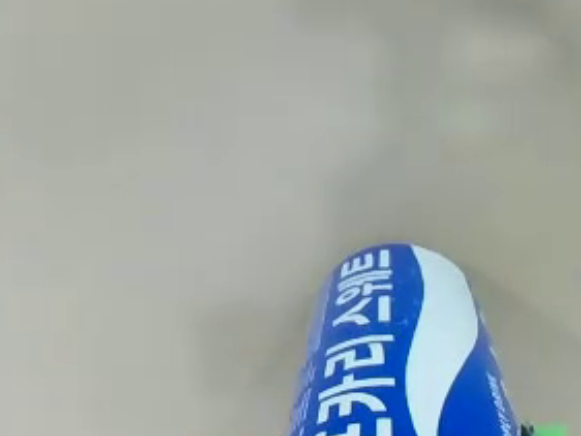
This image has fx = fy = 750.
The nearer to the camera, of pixel (462, 352) and pixel (373, 213), is pixel (462, 352).
As the crow flies, pixel (139, 187) to pixel (551, 170) is 5.2 inches.
The distance from the camera to pixel (364, 56) is 8.9 inches.
The camera sees pixel (551, 170) at a depth of 8.8 inches.
The straight-line distance between pixel (373, 213) and pixel (462, 352) is 3.9 inches.
